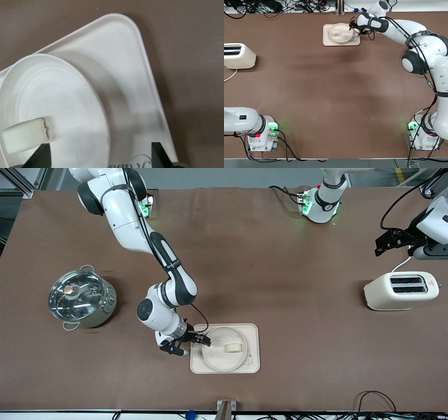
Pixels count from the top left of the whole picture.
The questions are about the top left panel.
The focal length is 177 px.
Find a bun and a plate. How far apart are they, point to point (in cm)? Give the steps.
Bun: at (27, 135), depth ≈ 22.1 cm
Plate: at (57, 95), depth ≈ 22.9 cm
Gap in the image plane ≈ 6.0 cm
Depth gap = 22.9 - 22.1 = 0.8 cm
Straight-line distance = √(gap in the image plane² + depth gap²) = √(6.0² + 0.8²) = 6.1 cm
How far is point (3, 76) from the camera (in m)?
0.29
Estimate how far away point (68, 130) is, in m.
0.23
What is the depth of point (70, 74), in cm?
21.4
